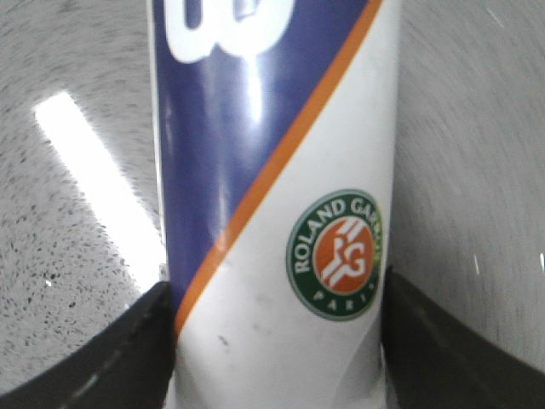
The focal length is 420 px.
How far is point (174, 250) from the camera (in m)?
0.11
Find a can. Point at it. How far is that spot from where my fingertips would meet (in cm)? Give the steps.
Where the fingertips would meet: pixel (280, 309), depth ≈ 11.7 cm
Can: pixel (275, 91), depth ≈ 8.8 cm
Forward = object depth − fingertip depth = 8.8 − 11.7 = -2.9 cm
Right of the fingertips ≈ -0.2 cm
Down from the fingertips ≈ -5.4 cm
Straight-line distance = √(forward² + right² + down²) = √((-2.9)² + (-0.2)² + (-5.4)²) = 6.1 cm
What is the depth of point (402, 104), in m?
0.24
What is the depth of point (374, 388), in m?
0.11
